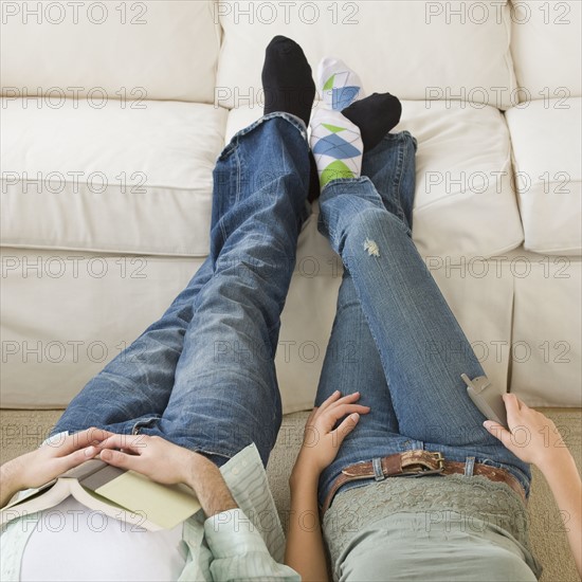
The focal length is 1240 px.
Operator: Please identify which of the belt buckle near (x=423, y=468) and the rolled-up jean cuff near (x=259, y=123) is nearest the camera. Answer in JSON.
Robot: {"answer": "belt buckle"}
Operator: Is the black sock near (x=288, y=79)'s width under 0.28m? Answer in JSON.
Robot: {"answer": true}
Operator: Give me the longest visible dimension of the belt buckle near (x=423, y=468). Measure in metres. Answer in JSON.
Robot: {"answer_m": 0.08}
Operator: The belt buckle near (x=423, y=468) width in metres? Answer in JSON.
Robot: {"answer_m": 0.04}
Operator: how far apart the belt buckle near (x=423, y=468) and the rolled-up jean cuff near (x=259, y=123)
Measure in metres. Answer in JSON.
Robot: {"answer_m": 0.89}
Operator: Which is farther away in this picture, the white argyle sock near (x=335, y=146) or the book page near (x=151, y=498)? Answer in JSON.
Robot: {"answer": "white argyle sock"}
